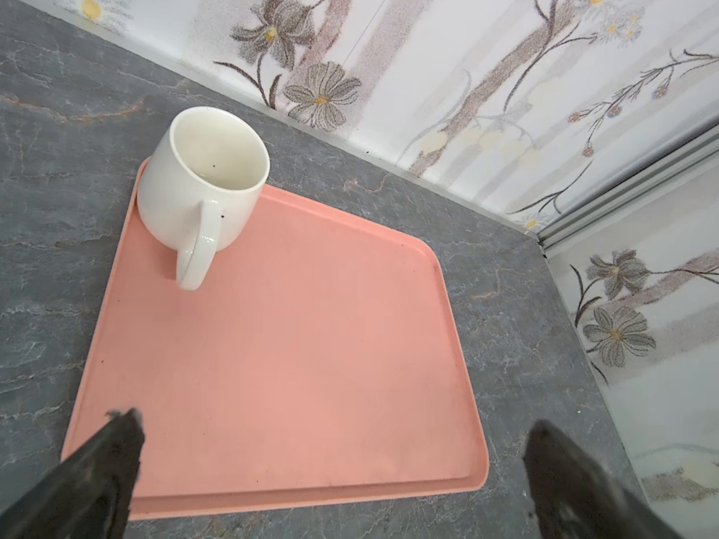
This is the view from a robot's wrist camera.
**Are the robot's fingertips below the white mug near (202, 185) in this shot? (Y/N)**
Y

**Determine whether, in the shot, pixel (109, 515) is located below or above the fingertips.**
below

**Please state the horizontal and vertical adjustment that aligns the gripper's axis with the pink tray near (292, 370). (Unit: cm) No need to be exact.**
3 cm to the left, 18 cm down

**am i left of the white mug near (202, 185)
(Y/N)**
N

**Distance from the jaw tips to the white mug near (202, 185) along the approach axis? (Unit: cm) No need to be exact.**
19 cm

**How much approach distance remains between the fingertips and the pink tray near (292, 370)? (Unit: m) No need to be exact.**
0.18 m

